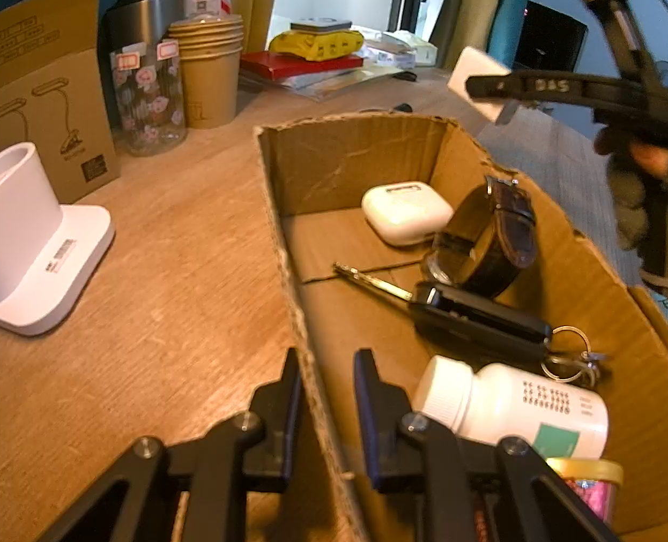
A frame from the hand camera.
Question: If you measured straight from the spot at 529,278 to the spot at 268,305 with a ruler, what would you get? Round it.
Answer: about 14 cm

Question: Please tell me the depth of the spot at 529,278 as seen from the camera. Round it.
Answer: about 15 cm

Question: The spot at 217,38 is how far from the camera? Round it.
Answer: about 23 cm

Question: Is the separation between the spot at 577,142 and the camera under 20 cm?
Answer: nope

Question: How far is the spot at 547,356 from me, looking through this camera? Round it.
Answer: about 12 cm

Question: What's the as-the-crow-flies distance from the spot at 217,38 to the spot at 577,142? Round it.
Answer: about 59 cm

